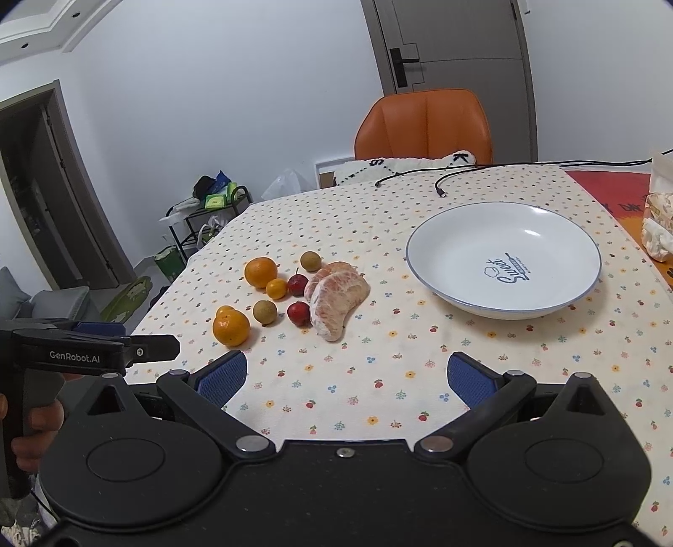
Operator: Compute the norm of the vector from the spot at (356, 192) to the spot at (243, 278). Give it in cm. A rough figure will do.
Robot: approx. 30 centimeters
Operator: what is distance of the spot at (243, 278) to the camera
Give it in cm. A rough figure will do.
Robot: approx. 43 centimeters
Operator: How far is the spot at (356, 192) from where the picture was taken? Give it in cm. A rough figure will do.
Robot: approx. 62 centimeters
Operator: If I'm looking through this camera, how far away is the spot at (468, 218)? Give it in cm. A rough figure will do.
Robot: approx. 36 centimeters
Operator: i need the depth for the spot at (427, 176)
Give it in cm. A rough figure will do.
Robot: approx. 61 centimeters
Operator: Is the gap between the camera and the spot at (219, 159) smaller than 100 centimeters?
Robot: no
